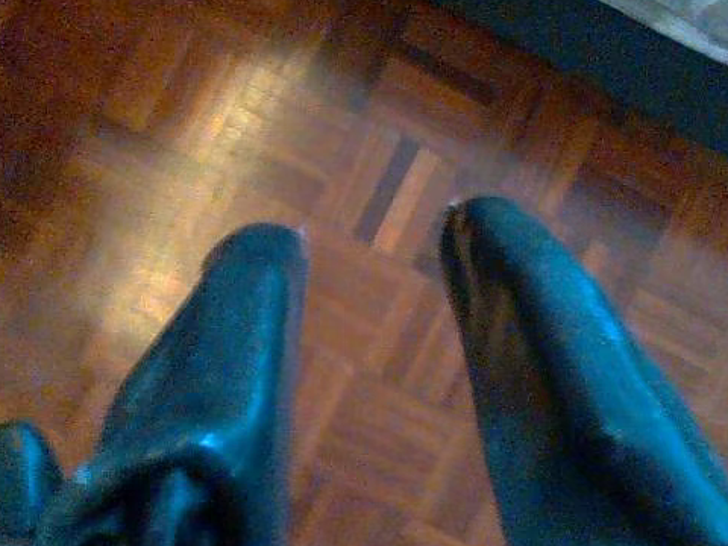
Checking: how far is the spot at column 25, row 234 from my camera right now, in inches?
25.8in

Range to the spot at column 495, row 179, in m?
0.677m

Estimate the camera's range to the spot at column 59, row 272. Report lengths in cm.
65.8cm

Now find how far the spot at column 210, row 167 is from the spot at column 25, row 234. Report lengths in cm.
21.1cm

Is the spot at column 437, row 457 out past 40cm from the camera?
yes

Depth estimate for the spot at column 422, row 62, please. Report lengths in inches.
25.9in

